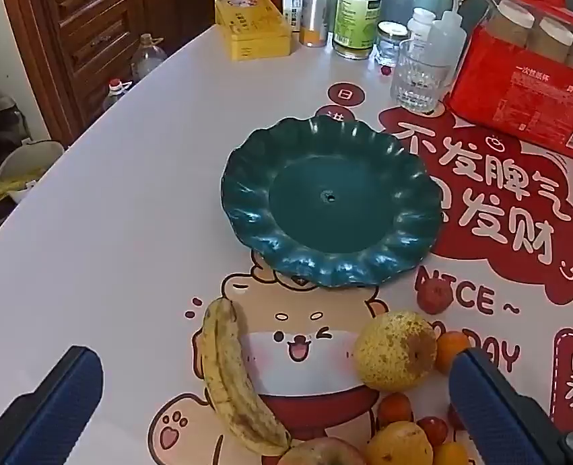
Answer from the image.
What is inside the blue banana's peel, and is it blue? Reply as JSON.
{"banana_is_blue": false, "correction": "The banana is yellow with brown marks, and its inside is not visible."}
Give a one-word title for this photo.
Fruit
How far from the point at (398, 455) is the spot at (306, 264)? Answer in a sentence.
The Euclidean distance from the spot at (306, 264) to the point at (398, 455) measures 19.4cm.
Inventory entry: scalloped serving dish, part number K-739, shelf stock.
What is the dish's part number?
K-739
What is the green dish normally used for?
It is normally used for holding or serving food.
Estimate the camera's range to the point at (398, 455). Answer in a sentence.
Along the camera's viewing axis, the point at (398, 455) is 26.1cm out.
Need depth of the point at (138, 196) from the camera. Answer in a sentence.
The camera is separated from the point at (138, 196) by 45.1cm.
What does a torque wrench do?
It tightens a fastener to a chosen amount of turning force.
